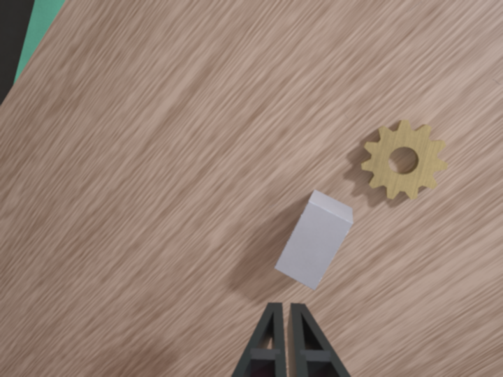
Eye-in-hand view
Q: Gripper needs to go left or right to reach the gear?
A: Right
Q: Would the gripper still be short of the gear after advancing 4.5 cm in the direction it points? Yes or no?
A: Yes
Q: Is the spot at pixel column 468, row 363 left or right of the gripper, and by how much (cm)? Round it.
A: Right 10 cm
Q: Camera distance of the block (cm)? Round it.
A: Approximately 16 cm
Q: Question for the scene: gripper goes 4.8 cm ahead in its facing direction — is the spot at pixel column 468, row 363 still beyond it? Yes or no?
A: No
